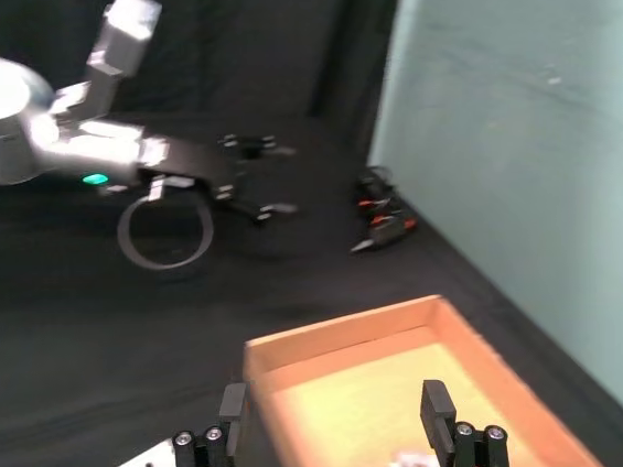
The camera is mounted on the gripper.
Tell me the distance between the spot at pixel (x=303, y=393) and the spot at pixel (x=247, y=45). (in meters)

0.728 m

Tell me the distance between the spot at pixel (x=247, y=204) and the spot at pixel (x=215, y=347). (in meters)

0.133 m

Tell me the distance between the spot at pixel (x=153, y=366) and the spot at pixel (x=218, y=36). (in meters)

0.690 m

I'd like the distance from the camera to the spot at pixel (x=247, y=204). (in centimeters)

40.5 cm

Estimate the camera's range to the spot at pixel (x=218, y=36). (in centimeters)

83.9 cm

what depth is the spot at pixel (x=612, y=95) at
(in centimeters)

65.5 cm

